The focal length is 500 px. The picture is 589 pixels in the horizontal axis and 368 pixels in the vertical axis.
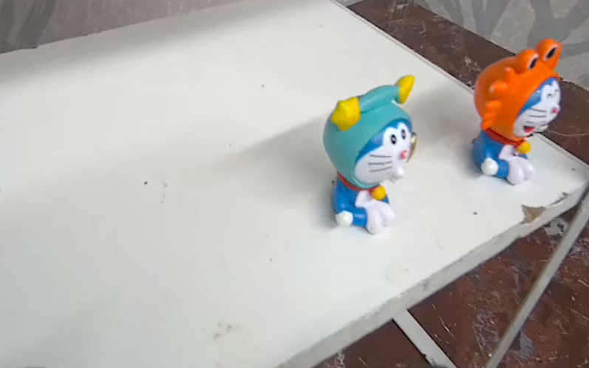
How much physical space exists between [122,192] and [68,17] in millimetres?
382

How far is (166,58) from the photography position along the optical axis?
0.246 m

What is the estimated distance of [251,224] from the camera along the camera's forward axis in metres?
0.178

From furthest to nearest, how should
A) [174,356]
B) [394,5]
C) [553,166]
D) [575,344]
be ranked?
1. [394,5]
2. [575,344]
3. [553,166]
4. [174,356]

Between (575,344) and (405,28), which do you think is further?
(405,28)

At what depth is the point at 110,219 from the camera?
171 millimetres

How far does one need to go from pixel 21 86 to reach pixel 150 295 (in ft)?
0.419

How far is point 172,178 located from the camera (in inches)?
7.42

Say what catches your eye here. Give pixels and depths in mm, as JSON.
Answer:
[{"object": "orange figurine", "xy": [515, 120], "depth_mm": 188}, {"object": "teal figurine", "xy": [368, 163], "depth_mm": 160}]

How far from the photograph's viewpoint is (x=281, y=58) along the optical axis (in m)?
0.258

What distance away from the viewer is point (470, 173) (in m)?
0.210

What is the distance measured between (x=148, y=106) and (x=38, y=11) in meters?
0.330

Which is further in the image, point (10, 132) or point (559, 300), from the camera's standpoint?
point (559, 300)

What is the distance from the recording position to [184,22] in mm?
274

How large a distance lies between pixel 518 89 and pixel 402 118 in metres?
0.051

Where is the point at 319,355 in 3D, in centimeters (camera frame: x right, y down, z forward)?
(0.6, 4.5, 15.3)

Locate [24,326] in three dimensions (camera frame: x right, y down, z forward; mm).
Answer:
(-78, 38, 141)

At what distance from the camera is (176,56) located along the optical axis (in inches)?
9.77
